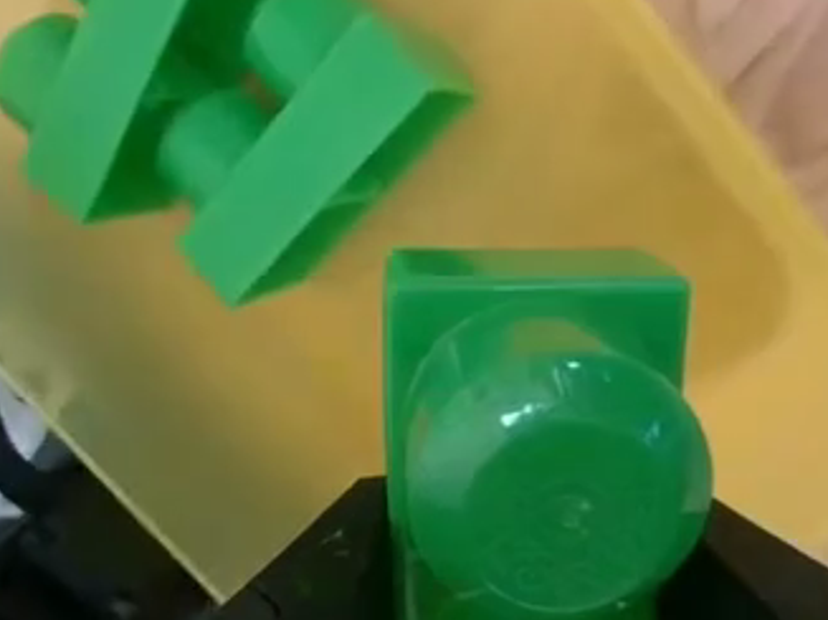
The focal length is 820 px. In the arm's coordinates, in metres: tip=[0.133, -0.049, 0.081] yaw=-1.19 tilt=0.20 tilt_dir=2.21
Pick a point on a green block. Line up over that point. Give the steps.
Green block: pixel (538, 454)
Spot straight below the gripper: (516, 518)
Error right in the picture ≈ 0.004 m
Error up in the picture ≈ 0.026 m
Picture right, in the arm's axes = (cos(yaw), sin(yaw)) = (cos(-1.19), sin(-1.19)) = (0.372, -0.928)
Picture up, in the arm's axes = (-sin(yaw), cos(yaw)) = (0.928, 0.372)
Move = error right * picture right + error up * picture up = 0.004 * (0.372, -0.928) + 0.026 * (0.928, 0.372) = (0.026, 0.006) m
Target = tip + move = (0.133, -0.049) + (0.026, 0.006) = (0.159, -0.043) m
Distance to move = sqrt(0.026^2 + 0.006^2) = 0.027 m
Lined up before moving (within 0.02 m)? 0.027 >= 0.02, so no
